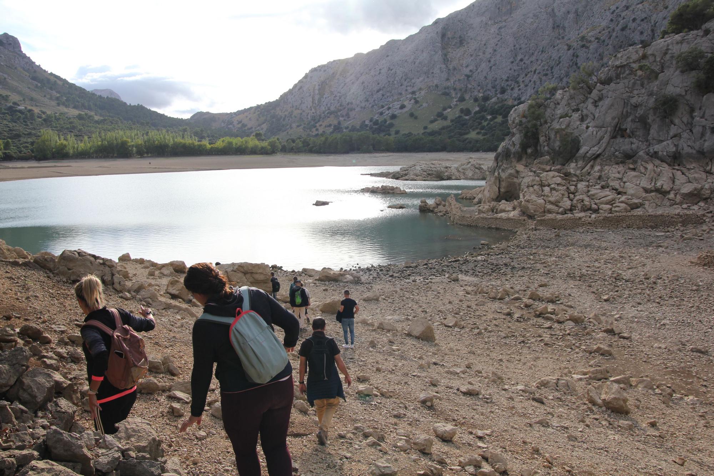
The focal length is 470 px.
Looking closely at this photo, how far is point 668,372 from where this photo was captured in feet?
28.2

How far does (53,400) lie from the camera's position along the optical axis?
12.8 feet

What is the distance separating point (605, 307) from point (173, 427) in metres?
11.7

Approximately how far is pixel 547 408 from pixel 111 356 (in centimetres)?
588

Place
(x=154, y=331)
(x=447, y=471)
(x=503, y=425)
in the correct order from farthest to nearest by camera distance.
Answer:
(x=154, y=331) → (x=503, y=425) → (x=447, y=471)

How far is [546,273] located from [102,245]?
76.7ft

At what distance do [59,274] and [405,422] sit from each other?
6.11 meters

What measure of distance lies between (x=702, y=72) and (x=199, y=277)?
34926 mm

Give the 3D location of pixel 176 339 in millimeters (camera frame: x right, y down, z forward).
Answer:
(-2858, 1600, 7395)

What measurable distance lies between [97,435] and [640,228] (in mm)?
28544

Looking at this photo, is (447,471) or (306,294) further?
(306,294)

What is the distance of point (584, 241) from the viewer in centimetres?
2347

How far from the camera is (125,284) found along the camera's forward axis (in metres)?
8.91

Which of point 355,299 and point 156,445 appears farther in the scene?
point 355,299

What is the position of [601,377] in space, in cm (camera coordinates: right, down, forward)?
(426, 244, 813)

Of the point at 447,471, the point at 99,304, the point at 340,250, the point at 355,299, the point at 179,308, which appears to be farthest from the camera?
the point at 340,250

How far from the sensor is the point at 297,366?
7.50 m

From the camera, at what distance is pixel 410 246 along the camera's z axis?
26750 mm

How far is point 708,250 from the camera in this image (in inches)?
673

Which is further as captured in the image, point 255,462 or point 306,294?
point 306,294

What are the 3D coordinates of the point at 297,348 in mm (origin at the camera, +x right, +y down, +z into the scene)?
(-1070, 1993, 8406)

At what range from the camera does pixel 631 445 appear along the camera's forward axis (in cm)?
591

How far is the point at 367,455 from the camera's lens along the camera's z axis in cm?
473
